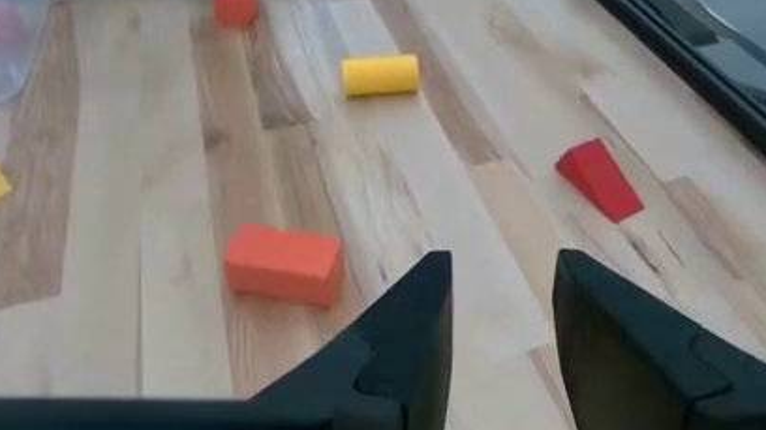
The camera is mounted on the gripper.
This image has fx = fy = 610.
If the yellow cylinder located at (378, 76) is dragged toward the red block located at (586, 168), which side of the yellow cylinder located at (378, 76) leads, left or right?
Right

As a shutter curtain closes across the frame starting from the left, which is hidden last, the red block located at (586, 168) or the yellow cylinder located at (378, 76)?
The red block

If the items were numbered upward starting from the bottom of the picture, which of the yellow cylinder located at (378, 76) or the red block located at (586, 168) gets the larger number?
The yellow cylinder

